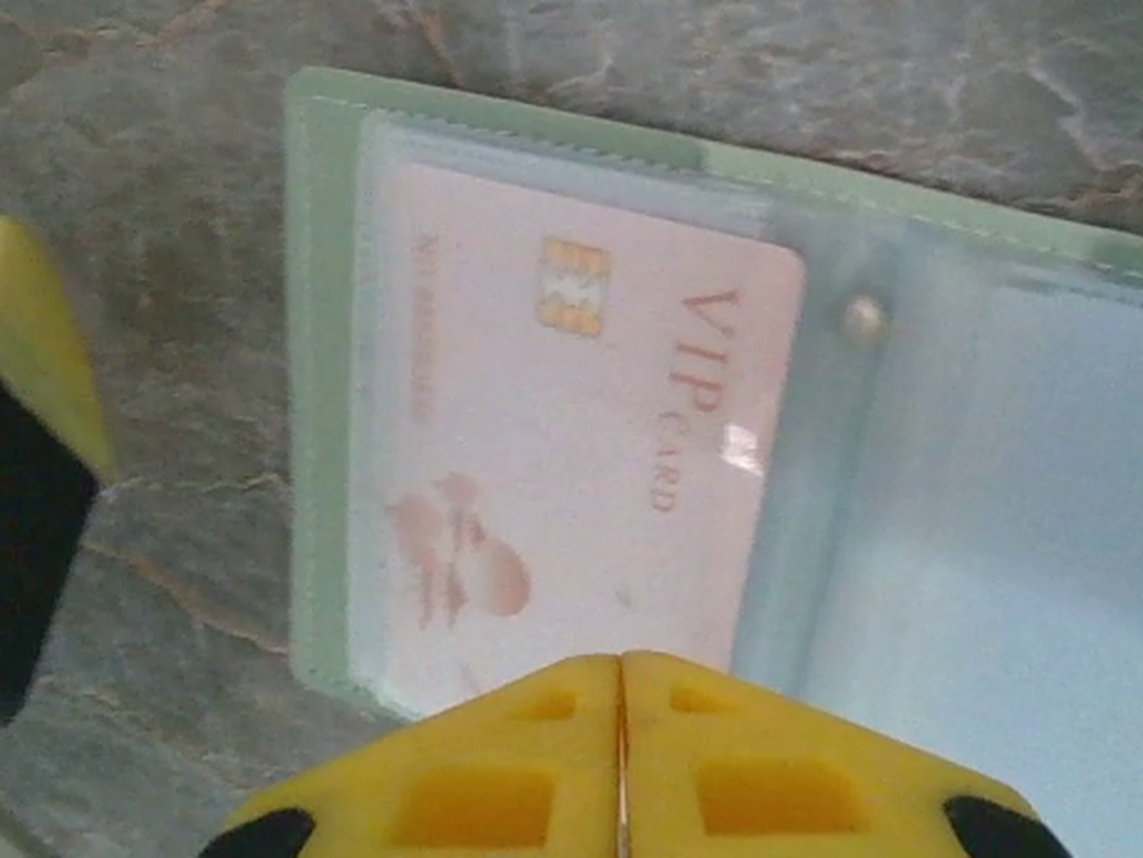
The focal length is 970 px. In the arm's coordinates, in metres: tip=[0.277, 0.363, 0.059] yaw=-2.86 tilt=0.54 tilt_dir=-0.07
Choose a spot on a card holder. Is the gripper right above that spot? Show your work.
Card holder: pixel (1102, 561)
Where the gripper would land: (762, 534)
Offset right in the picture ≈ 0.039 m
Offset up in the picture ≈ 0.005 m (as if seen from straight overhead; perspective puts the point's pixel below the landing spot)
Picture right, in the arm's axes = (cos(yaw), sin(yaw)) = (cos(-2.86), sin(-2.86)) = (-0.961, -0.278)
Picture up, in the arm's axes = (-sin(yaw), cos(yaw)) = (0.278, -0.961)
Move = offset right · picture right + offset up · picture up = 0.039 · (-0.961, -0.278) + 0.005 · (0.278, -0.961) = (-0.036, -0.016) m
Target = tip + move = (0.277, 0.363) + (-0.036, -0.016) = (0.241, 0.347) m
Distance to move = √((-0.036)² + (-0.016)²) = 0.039 m
Lined up (within 0.02 m)? 0.039 ≥ 0.02, so no
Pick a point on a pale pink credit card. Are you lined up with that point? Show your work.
Pale pink credit card: pixel (569, 450)
Where the gripper would land: (762, 534)
Offset right in the picture ≈ -0.029 m
Offset up in the picture ≈ 0.005 m
Picture right, in the arm's axes = (cos(yaw), sin(yaw)) = (cos(-2.86), sin(-2.86)) = (-0.961, -0.278)
Picture up, in the arm's axes = (-sin(yaw), cos(yaw)) = (0.278, -0.961)
Move = offset right · picture right + offset up · picture up = -0.029 · (-0.961, -0.278) + 0.005 · (0.278, -0.961) = (0.029, 0.003) m
Target = tip + move = (0.277, 0.363) + (0.029, 0.003) = (0.306, 0.366) m
Distance to move = √(0.029² + 0.003²) = 0.029 m
Lined up (within 0.02 m)? 0.029 ≥ 0.02, so no
